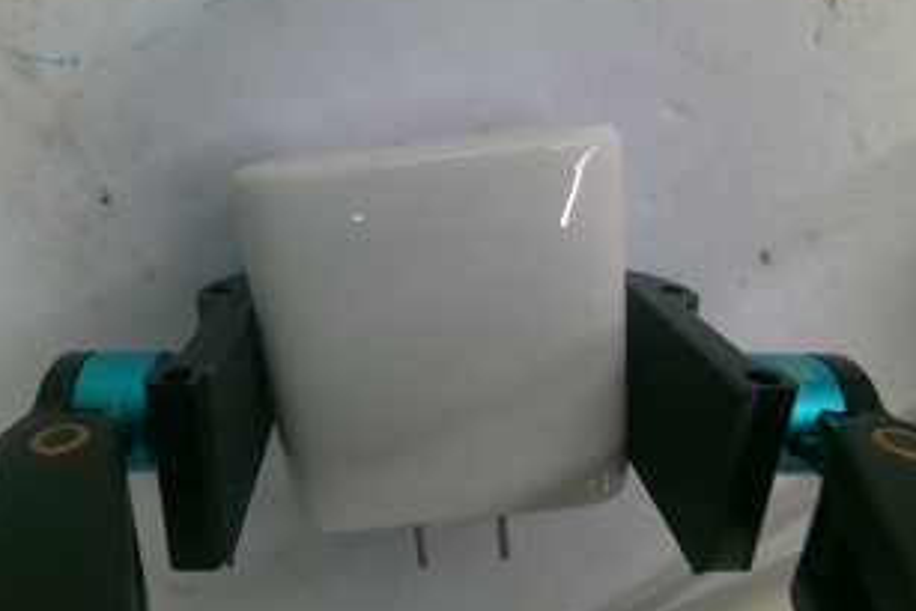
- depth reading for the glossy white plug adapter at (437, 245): 0.070 m
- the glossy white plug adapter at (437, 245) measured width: 0.040 m
